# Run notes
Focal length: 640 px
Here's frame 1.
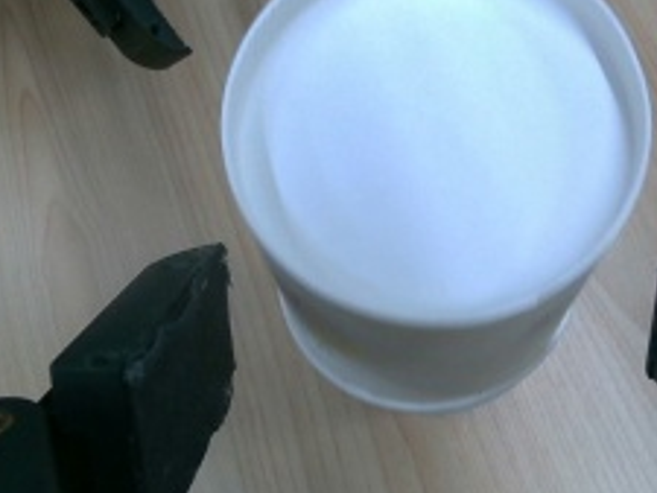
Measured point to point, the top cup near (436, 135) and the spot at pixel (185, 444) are 59 mm apart.
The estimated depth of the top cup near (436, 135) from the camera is 102 mm.
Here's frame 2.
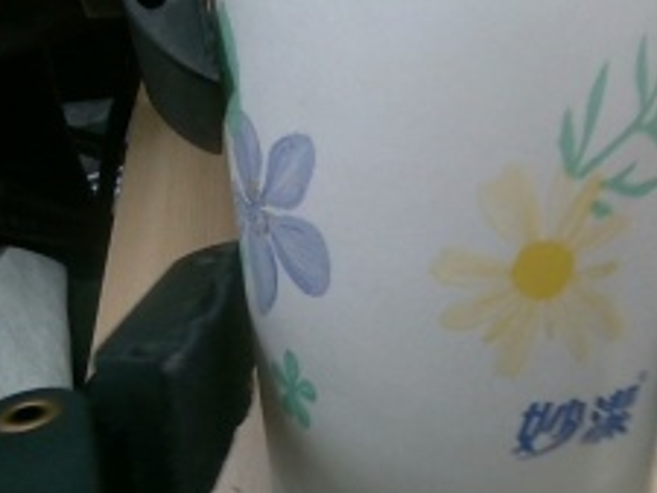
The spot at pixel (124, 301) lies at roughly 272 mm from the camera.
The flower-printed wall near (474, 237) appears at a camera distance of 61 mm.
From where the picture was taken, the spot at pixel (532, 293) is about 62 mm away.
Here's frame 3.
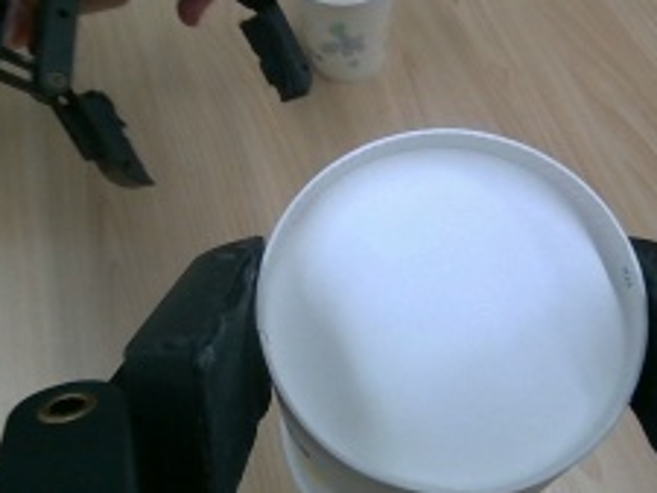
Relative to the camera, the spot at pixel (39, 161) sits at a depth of 438 mm.
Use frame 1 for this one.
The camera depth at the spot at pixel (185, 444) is 80 mm.
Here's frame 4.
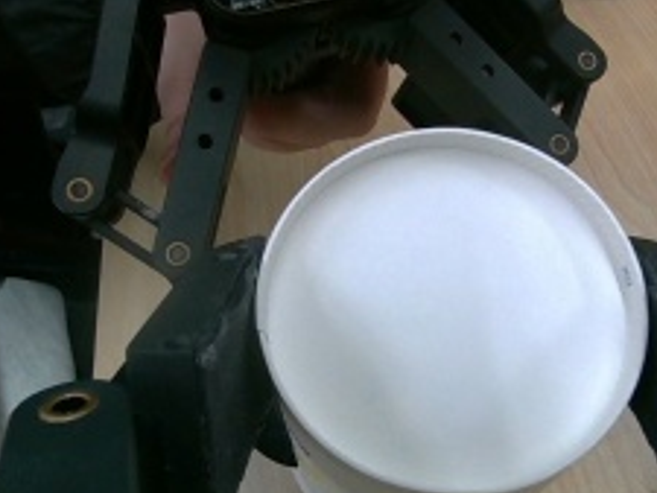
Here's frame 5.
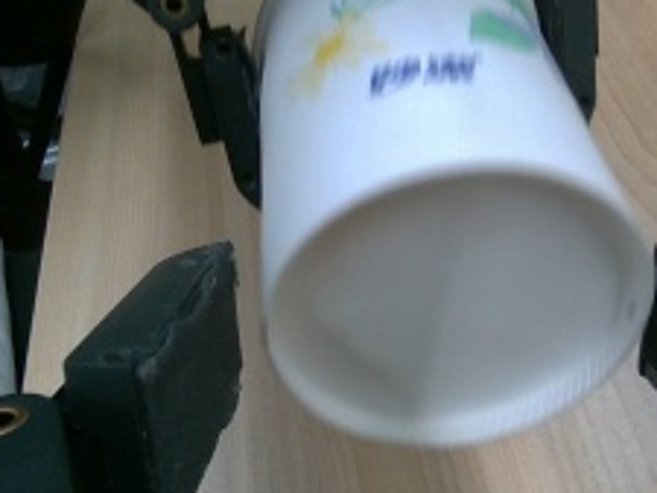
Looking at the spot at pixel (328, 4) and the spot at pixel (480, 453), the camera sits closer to the spot at pixel (328, 4).
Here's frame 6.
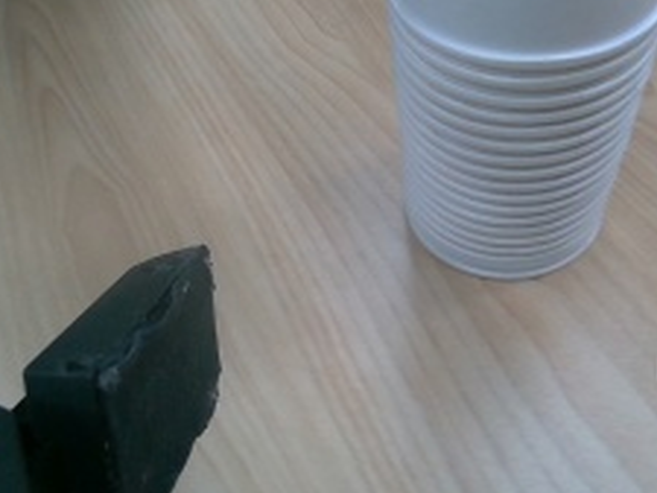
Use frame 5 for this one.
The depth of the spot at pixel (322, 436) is 206 mm.
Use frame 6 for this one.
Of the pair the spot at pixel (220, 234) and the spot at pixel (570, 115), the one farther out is the spot at pixel (220, 234).
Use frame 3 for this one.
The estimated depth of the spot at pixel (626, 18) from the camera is 453 mm.
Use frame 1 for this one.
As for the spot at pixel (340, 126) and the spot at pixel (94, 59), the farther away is the spot at pixel (94, 59).
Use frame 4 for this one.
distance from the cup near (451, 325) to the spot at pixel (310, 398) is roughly 21 mm
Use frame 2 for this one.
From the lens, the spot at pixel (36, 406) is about 70 mm away.
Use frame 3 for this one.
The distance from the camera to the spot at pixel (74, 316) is 387 mm.
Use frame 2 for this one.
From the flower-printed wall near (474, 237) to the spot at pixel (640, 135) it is 19 mm.
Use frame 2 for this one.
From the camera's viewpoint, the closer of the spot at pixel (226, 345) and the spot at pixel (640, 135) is the spot at pixel (640, 135).
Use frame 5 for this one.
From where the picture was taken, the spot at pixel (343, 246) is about 74 mm away.
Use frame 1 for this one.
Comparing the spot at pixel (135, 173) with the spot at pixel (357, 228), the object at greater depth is the spot at pixel (135, 173).
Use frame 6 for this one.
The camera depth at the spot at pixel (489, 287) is 215 mm.
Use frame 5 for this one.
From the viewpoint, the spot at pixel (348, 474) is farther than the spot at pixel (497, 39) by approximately 115 mm.
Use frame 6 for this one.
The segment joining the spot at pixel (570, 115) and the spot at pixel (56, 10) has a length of 294 mm.
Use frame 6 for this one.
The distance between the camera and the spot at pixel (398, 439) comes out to 190 mm.
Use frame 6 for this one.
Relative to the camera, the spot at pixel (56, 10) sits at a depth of 347 mm.
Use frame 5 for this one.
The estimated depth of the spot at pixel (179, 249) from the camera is 266 mm.
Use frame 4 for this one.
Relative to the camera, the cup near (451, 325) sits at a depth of 85 mm.
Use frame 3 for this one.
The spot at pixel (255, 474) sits 338 mm from the camera.
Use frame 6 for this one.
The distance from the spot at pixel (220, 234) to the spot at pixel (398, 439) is 104 mm.
